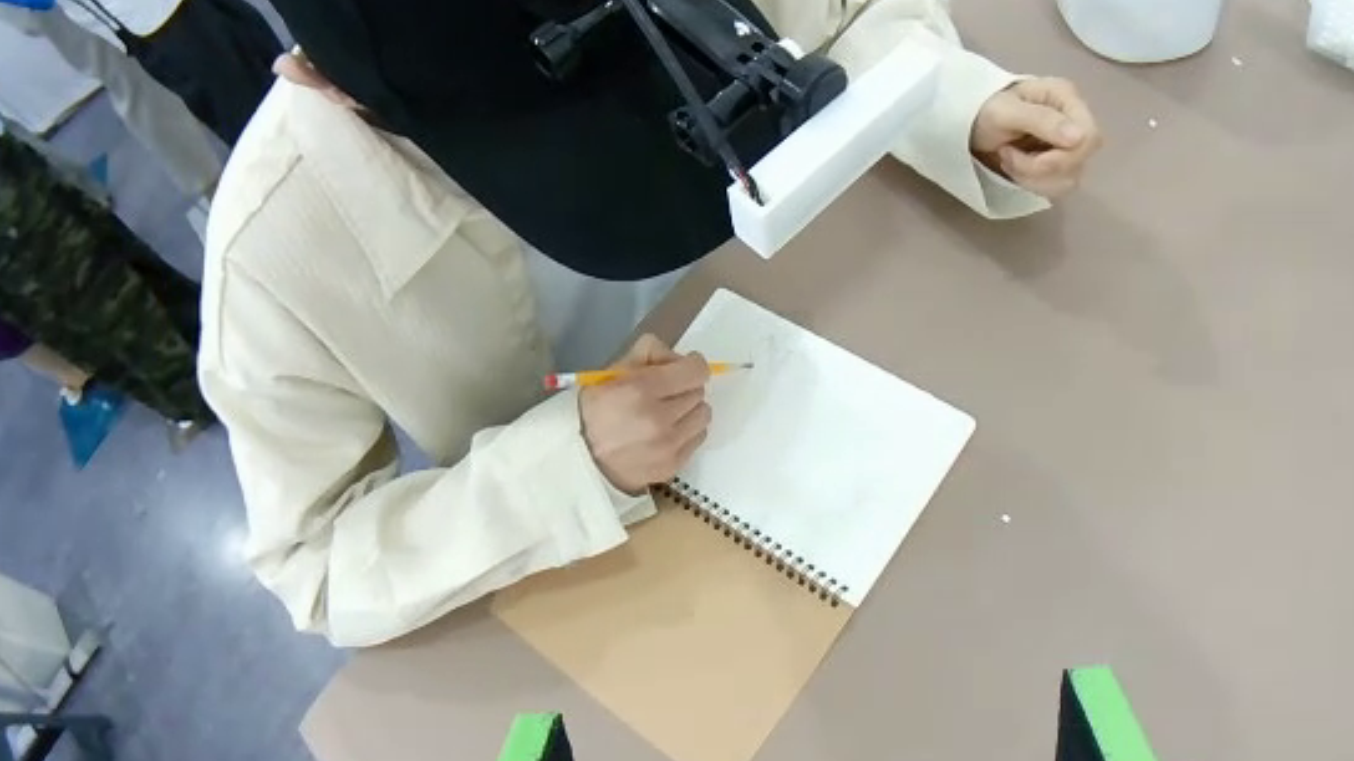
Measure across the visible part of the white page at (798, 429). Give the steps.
Physical size ≈ 13.0 cm
Opposite edges: (741, 518), (849, 353)
Apparent size = √((849 - 741)² + (518 - 353)²) = 197 px
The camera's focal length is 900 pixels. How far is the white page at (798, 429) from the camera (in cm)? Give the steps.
Depth = focal length × physical size / apparent size = 900 × 13.0 / 197 = 59.4 cm
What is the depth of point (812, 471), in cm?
56.9
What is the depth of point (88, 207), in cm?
144.4
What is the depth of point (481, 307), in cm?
59.1
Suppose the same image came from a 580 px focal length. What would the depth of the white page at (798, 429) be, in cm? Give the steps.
Depth = focal length × physical size / apparent size = 580 × 13.0 / 197 = 38.3 cm
